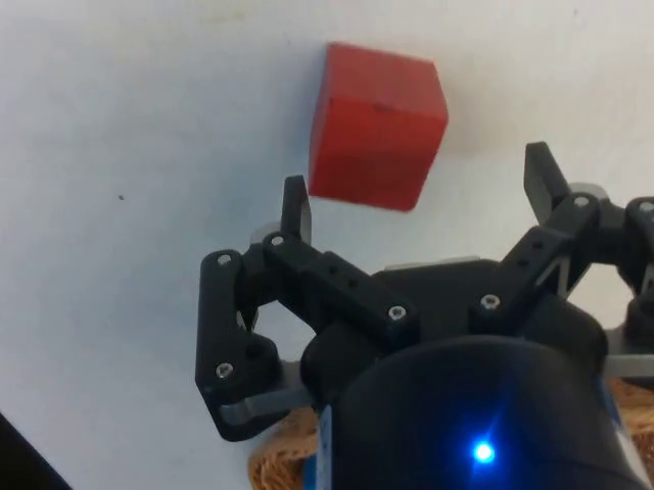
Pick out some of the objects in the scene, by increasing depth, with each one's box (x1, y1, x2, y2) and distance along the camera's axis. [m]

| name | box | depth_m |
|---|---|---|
| red cube | [309, 43, 448, 211] | 0.244 |
| brown wicker basket | [248, 380, 654, 490] | 0.410 |

